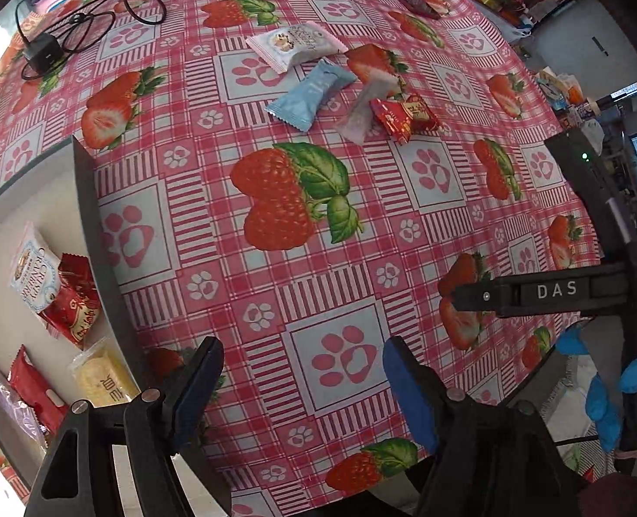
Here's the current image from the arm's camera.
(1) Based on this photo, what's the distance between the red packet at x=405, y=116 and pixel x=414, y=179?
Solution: ~5.3 cm.
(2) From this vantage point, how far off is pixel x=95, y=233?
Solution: ~12.4 cm.
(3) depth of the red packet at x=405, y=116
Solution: ~18.1 cm.
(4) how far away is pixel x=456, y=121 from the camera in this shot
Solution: ~24.0 cm.
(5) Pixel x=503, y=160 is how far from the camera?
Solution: ~25.8 cm.
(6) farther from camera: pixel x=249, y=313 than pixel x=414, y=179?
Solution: No.
